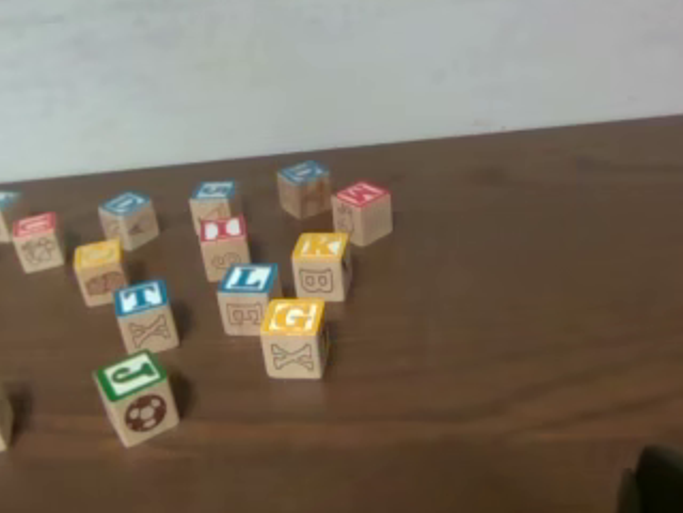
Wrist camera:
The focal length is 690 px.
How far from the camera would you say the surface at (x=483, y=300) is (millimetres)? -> 406
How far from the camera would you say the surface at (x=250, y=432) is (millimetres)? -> 328
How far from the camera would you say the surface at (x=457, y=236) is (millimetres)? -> 470
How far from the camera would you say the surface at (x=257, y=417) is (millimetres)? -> 337
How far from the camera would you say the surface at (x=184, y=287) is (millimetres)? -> 442
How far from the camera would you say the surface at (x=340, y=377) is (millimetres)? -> 359
